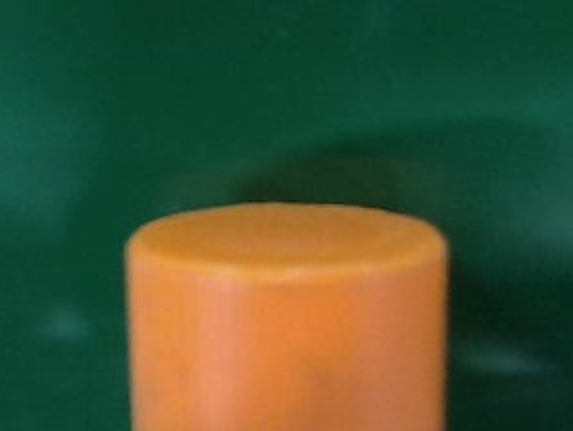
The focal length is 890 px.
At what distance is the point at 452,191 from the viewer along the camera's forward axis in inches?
5.82

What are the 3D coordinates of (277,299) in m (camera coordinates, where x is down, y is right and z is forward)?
(0.011, -0.001, 0.117)

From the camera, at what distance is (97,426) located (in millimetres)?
157

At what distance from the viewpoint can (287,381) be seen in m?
0.12

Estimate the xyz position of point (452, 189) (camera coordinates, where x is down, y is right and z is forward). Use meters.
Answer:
(-0.004, 0.027, 0.148)

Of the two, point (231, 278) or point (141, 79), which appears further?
point (141, 79)

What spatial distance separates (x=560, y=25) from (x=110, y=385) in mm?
95

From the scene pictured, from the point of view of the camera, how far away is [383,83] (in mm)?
144

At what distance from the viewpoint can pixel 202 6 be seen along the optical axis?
142 mm

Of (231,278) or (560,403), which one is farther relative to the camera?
(560,403)

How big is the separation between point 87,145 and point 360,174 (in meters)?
0.04

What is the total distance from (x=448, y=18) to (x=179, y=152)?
0.156 ft

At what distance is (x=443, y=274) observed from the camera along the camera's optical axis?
13.2cm

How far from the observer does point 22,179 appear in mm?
147

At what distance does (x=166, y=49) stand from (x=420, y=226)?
0.05 m

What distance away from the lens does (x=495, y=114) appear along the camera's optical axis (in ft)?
0.48

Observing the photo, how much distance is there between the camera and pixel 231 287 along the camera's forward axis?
11.8 centimetres

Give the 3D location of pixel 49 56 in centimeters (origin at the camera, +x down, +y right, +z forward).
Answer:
(-2.6, -3.9, 14.3)

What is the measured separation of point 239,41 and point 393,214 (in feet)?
0.12

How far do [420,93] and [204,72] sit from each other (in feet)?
0.11

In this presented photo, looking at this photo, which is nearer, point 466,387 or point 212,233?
point 212,233
